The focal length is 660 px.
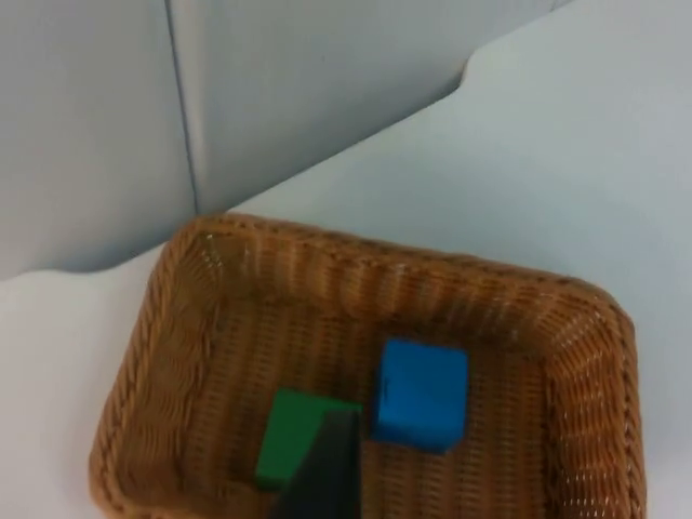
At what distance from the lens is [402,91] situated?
0.59m

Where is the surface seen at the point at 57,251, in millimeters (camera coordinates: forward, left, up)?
(457, 200, 14)

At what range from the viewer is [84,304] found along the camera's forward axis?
17.60 inches

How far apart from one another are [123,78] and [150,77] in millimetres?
17

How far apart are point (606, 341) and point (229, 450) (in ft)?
0.79

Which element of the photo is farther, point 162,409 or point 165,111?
point 165,111

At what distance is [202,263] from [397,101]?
26.9 cm

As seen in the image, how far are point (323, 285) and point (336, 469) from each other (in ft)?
1.16

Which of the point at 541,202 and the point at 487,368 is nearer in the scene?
the point at 487,368

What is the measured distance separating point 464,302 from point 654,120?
11.85 inches

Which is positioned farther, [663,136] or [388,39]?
[663,136]

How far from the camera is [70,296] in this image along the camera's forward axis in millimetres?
449

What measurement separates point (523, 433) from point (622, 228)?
20.5 centimetres

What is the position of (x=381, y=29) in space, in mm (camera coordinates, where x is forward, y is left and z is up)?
(499, -23, 181)

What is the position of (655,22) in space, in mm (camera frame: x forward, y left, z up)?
(673, -307, 251)

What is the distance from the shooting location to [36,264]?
1.489 feet

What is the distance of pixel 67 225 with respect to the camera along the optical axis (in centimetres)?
44.4

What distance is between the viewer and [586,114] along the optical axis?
1.958 feet

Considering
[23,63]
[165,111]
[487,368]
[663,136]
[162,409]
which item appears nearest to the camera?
[23,63]

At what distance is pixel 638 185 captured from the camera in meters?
0.56

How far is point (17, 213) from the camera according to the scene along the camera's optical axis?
0.41 metres

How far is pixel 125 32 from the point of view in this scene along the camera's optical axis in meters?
0.35

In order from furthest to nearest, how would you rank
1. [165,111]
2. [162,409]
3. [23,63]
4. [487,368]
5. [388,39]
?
1. [388,39]
2. [487,368]
3. [165,111]
4. [162,409]
5. [23,63]
